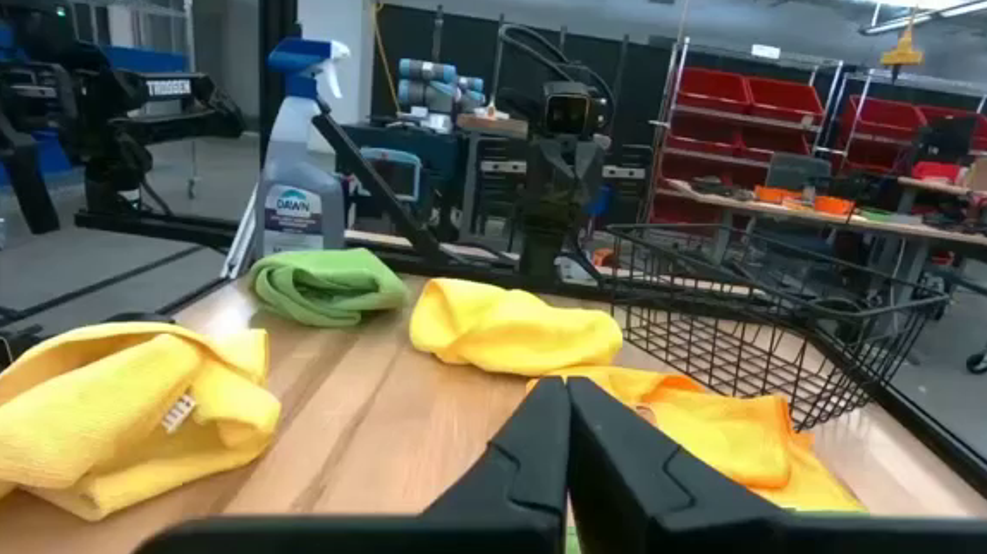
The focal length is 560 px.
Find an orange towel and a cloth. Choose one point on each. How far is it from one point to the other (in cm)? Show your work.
Orange towel: at (736, 434), depth ≈ 42.9 cm
Cloth: at (71, 418), depth ≈ 27.2 cm
Gap in the image plane ≈ 39.2 cm
Depth gap = 42.9 - 27.2 = 15.7 cm
Straight-line distance = √(gap in the image plane² + depth gap²) = √(39.2² + 15.7²) = 42.2 cm
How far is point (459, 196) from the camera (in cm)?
267.3
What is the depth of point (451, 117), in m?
2.738
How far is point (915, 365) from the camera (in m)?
2.849
